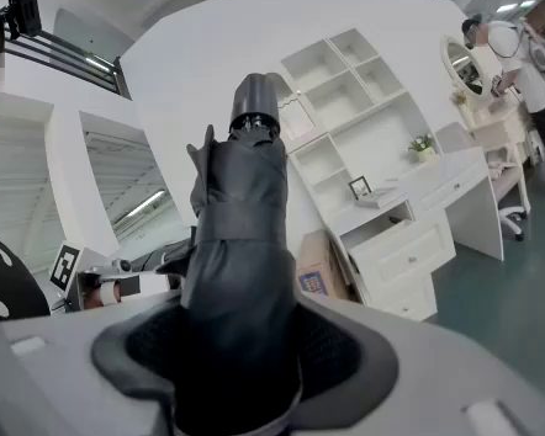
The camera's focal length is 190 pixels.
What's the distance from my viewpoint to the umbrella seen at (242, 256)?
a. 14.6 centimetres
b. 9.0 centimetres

b. 9.0 centimetres

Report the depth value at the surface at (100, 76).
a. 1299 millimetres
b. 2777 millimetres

a. 1299 millimetres

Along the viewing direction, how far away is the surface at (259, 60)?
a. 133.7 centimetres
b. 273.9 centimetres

a. 133.7 centimetres

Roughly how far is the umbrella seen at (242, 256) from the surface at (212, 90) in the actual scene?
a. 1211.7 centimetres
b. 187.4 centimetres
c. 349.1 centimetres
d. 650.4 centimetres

b. 187.4 centimetres

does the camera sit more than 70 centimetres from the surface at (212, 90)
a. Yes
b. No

a. Yes

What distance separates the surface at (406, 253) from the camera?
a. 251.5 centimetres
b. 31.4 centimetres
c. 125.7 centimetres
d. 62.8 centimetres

d. 62.8 centimetres

